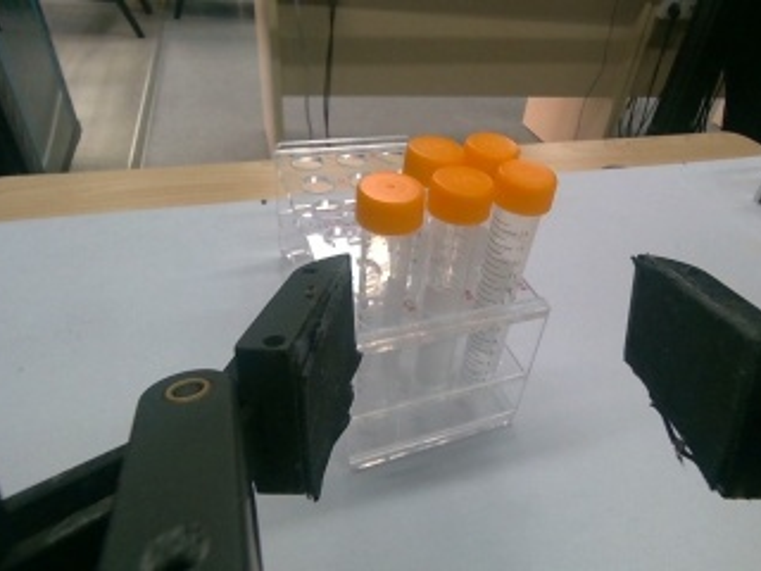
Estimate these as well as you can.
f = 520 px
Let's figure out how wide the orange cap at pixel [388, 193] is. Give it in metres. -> The orange cap at pixel [388, 193] has a width of 0.019 m.
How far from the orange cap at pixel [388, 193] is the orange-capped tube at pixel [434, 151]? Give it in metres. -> A straight line from the orange-capped tube at pixel [434, 151] to the orange cap at pixel [388, 193] would be 0.034 m long.
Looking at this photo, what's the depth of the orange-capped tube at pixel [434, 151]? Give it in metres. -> The camera sees the orange-capped tube at pixel [434, 151] at a depth of 0.180 m.
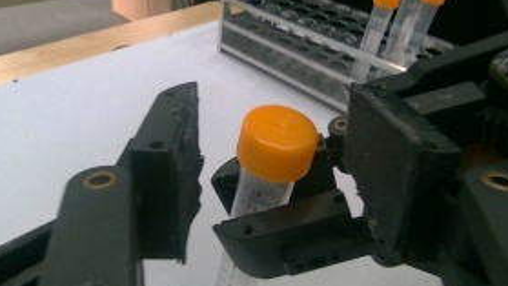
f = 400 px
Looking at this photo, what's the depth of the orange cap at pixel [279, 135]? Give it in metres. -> The camera sees the orange cap at pixel [279, 135] at a depth of 0.103 m.
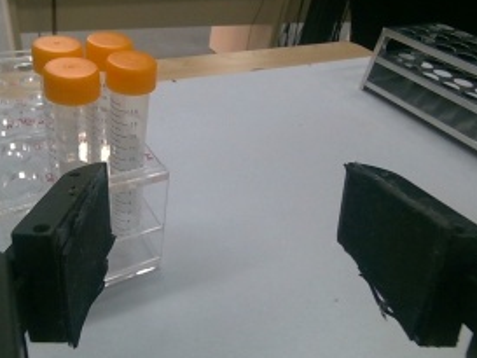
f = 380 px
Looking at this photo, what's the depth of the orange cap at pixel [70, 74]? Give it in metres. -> The camera sees the orange cap at pixel [70, 74] at a depth of 0.139 m.
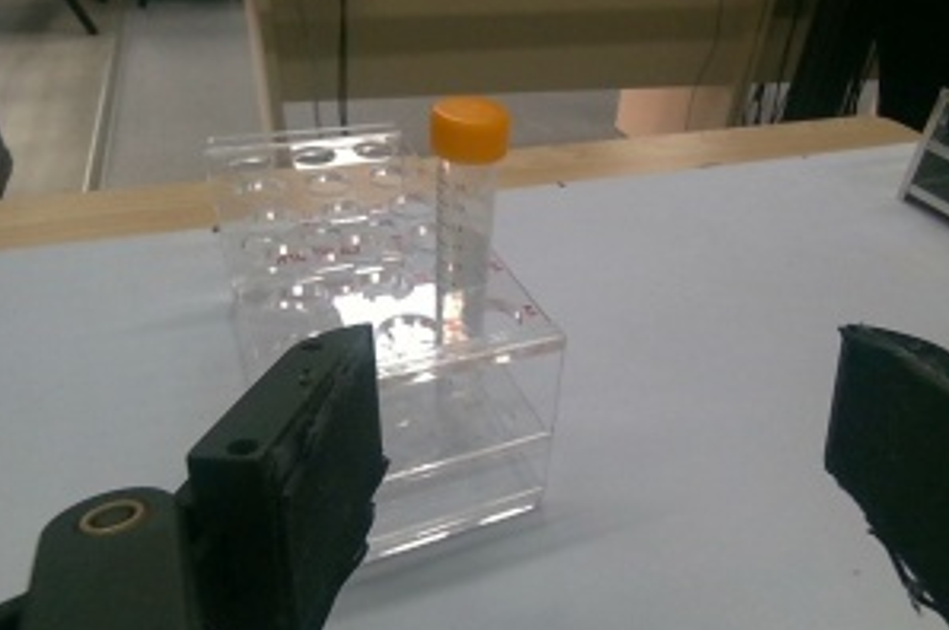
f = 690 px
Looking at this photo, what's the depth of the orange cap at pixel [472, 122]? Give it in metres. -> The camera sees the orange cap at pixel [472, 122] at a depth of 0.175 m.
